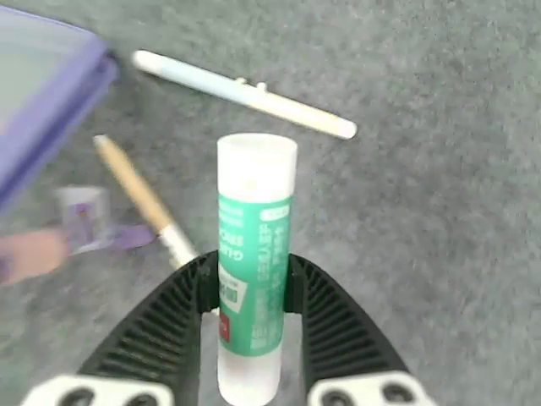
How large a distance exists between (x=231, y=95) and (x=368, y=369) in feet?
0.66

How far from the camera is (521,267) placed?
0.28 m

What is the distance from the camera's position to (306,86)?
25.4cm

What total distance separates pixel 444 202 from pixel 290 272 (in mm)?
191

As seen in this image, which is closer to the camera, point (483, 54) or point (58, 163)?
point (58, 163)

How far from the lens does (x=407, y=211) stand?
0.885ft

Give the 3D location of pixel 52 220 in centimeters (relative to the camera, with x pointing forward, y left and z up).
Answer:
(23.8, 14.1, -1.0)

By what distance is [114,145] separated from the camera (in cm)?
24.0

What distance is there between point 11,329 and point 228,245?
0.21 metres

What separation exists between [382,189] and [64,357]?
23.6 centimetres

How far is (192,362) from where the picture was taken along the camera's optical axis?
0.285ft

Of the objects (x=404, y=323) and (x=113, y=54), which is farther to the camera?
(x=404, y=323)

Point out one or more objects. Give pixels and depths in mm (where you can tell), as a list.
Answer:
- glue stick (257,194): 102 mm
- pen (245,94): 245 mm
- pouch (41,101)
- pencil (135,183): 242 mm

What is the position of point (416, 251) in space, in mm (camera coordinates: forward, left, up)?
(272, -98, -34)

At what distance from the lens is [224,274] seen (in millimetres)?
115

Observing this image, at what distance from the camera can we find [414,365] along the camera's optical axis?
0.28 metres

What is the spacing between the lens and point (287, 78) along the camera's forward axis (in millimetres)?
252
